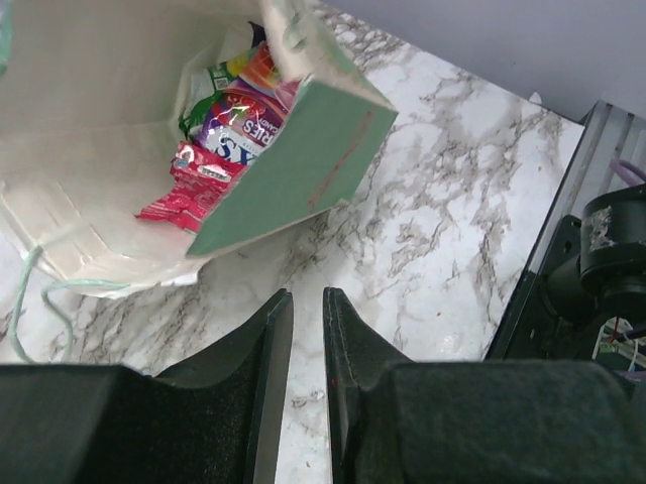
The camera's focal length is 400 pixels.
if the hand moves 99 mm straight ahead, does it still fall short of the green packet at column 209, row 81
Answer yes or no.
Yes.

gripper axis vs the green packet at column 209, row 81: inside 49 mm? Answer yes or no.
No.

